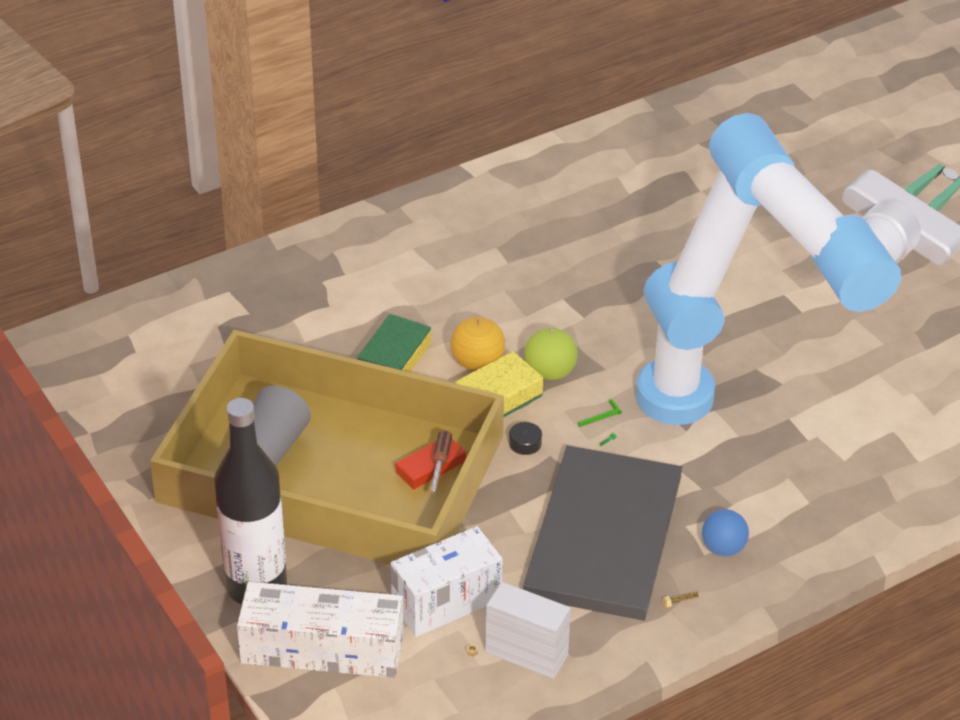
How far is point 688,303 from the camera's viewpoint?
2756 mm

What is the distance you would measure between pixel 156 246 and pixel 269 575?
5.673ft

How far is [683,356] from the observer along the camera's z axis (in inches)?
111.38

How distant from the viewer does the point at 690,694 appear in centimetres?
344.8

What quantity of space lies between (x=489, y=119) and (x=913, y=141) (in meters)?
1.376

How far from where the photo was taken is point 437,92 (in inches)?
181.93

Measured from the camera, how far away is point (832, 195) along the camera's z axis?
325.0cm

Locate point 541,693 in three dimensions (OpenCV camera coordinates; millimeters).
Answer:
(72, 391, 2558)

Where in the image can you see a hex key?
[603,415]

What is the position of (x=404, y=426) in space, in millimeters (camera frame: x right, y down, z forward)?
(-100, 88, 2878)

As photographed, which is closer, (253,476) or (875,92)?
(253,476)

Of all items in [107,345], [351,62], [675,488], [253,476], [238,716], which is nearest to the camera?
[253,476]

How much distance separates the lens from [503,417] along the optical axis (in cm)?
284.5

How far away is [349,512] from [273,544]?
0.382 ft

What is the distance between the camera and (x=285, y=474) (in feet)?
9.224

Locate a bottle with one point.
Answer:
(248,508)

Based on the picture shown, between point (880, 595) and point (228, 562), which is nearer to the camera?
point (228, 562)

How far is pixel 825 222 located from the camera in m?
2.581

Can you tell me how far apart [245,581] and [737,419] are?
708 mm
